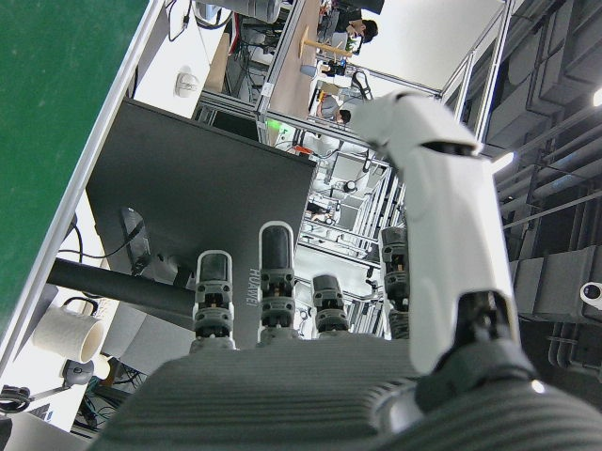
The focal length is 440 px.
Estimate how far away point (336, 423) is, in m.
0.09
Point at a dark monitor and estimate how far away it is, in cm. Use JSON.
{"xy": [203, 185], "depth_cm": 55.1}
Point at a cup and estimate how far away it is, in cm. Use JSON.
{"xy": [70, 334], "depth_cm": 78.8}
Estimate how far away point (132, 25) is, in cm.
27.2
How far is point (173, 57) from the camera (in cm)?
101.8
